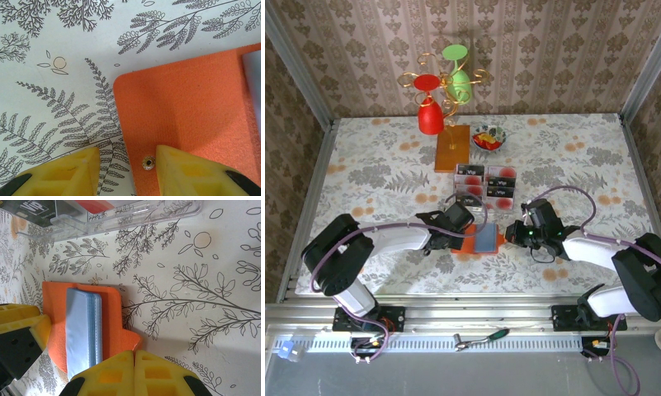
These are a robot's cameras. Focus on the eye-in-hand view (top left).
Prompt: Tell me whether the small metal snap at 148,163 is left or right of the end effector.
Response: right

